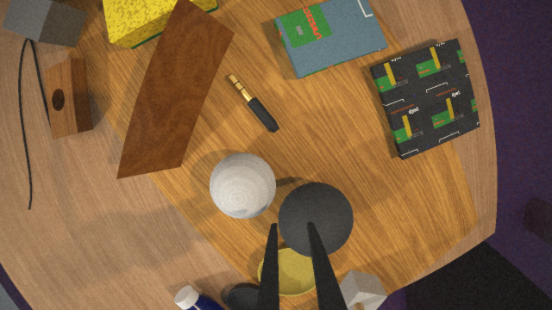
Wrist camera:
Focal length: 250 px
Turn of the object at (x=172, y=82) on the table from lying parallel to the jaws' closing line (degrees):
64 deg
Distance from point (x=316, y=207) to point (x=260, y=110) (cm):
9.4 centimetres
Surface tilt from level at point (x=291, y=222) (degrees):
49 deg
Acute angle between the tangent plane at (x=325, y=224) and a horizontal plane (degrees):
23 deg
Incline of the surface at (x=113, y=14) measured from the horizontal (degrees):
0 deg
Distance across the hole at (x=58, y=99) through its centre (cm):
2.5 centimetres
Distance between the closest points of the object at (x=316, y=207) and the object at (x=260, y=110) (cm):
5.2 centimetres
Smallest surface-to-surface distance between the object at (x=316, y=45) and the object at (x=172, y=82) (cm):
3.6 centimetres
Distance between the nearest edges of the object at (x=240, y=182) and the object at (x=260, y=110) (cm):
2.6 centimetres
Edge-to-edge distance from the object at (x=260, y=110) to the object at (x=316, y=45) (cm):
3.9 centimetres
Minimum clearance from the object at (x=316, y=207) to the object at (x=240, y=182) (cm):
0.9 centimetres
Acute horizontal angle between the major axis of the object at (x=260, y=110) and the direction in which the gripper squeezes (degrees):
52 deg
